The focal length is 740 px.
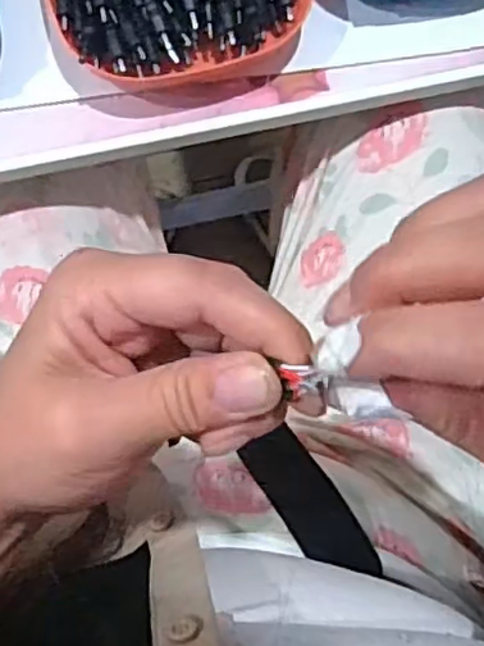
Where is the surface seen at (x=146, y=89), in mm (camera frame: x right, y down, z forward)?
(-50, -122, 374)

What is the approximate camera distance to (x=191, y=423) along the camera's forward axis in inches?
8.18

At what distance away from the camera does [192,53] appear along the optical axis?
37.7 cm

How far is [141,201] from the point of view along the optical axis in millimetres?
472

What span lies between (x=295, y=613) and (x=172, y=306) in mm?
159

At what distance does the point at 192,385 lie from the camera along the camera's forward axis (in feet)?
0.677

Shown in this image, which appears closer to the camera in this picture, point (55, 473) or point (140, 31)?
point (55, 473)

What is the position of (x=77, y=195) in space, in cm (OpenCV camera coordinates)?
(-10.1, -7.8, 43.6)

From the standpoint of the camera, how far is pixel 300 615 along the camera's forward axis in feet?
0.987

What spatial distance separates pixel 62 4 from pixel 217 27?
8.1cm

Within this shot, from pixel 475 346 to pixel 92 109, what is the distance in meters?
0.287

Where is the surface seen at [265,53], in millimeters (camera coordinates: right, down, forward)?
(12, -143, 386)

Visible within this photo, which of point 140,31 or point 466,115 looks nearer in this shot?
point 140,31

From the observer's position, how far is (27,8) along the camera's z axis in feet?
1.302

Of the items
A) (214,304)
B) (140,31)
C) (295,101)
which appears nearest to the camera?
(214,304)

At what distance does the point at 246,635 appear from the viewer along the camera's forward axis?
0.268 m

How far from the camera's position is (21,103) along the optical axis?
382mm

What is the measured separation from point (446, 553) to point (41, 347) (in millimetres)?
269

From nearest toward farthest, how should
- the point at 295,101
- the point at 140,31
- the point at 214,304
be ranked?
the point at 214,304
the point at 140,31
the point at 295,101

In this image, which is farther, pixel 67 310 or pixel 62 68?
pixel 62 68

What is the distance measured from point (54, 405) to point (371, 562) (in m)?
0.214

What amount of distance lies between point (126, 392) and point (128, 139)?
0.737ft

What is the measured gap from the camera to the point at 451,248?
17.4 cm
